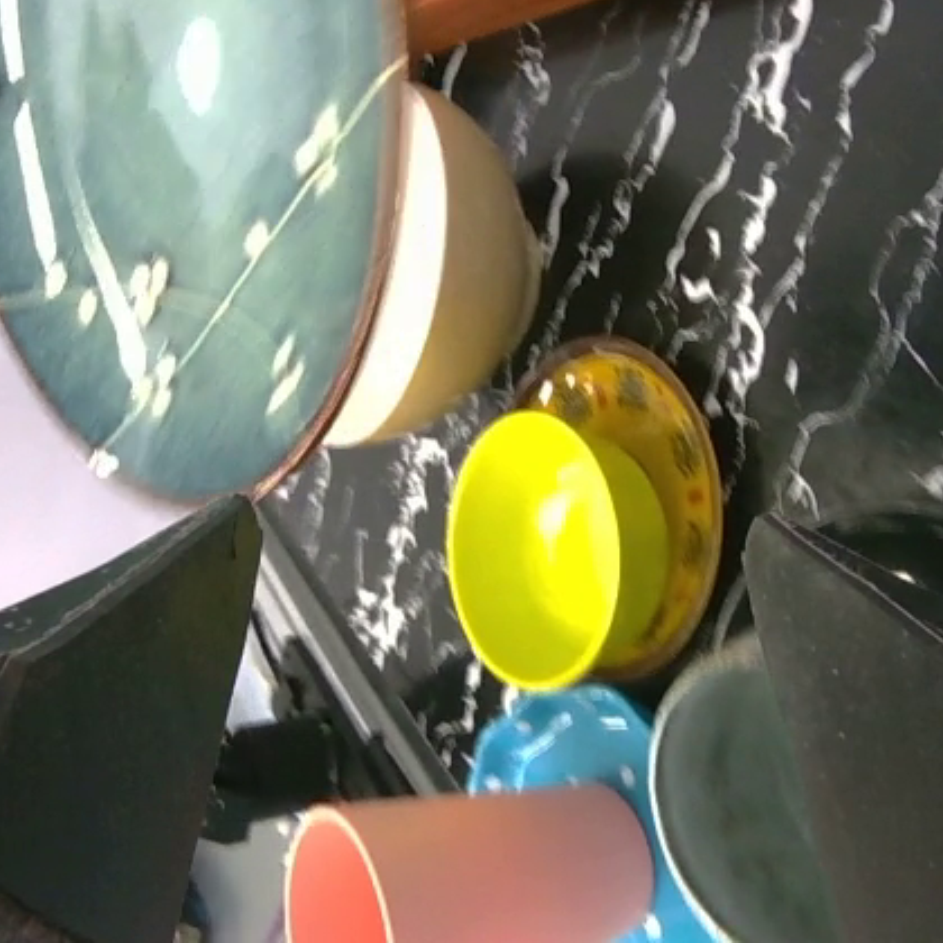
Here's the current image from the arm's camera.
Along the tool's pointing axis, how far past the tip is the small yellow bowl at pixel [555, 515]? No need to be exact. Write numbers in words.
Fourteen centimetres.
Relative to the gripper, how far over to the left or right is the small yellow bowl at pixel [555, 515]? No need to be exact. Write numbers in words.
Right: three centimetres.
How far does the hand need to go straight ahead to be even with the plate at pixel [187, 32]? No need to be exact. Write numbers in words.
Eleven centimetres.
